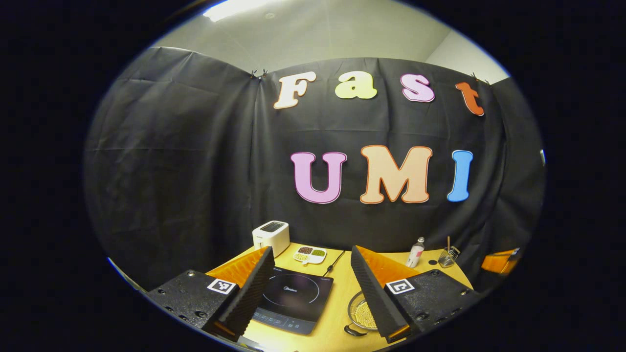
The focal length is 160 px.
Tell me if point (438, 143) is beyond 300 mm from the camera.
(A) Yes
(B) No
(A)
Please estimate how far the divided snack tray seen at (309, 254) lies from the white toaster seen at (272, 237).
(A) 390 mm
(B) 216 mm
(B)
Tell me how far into the scene the white toaster seen at (272, 237) sits, measured from the camera.
(A) 662 mm
(B) 209 mm
(C) 372 mm
(D) 118 mm
(A)
Report the point-to-point distance between point (183, 167) and point (438, 143).
(A) 365 mm
(B) 1263 mm
(C) 197 mm
(D) 679 mm
(B)
From where this photo was taken, how far away is the divided snack tray seen at (309, 254)?
(A) 5072 mm
(B) 706 mm
(C) 1363 mm
(D) 2629 mm
(B)
What's the camera depth reading for point (219, 87)?
(A) 1111 mm
(B) 688 mm
(B)
What's the depth of point (266, 253) in this frame?
(A) 121 mm
(B) 70 mm
(C) 41 mm
(D) 208 mm
(A)
For the log: distance between point (266, 253) and point (219, 87)?
(A) 661 mm
(B) 1073 mm
(C) 407 mm
(D) 251 mm
(B)
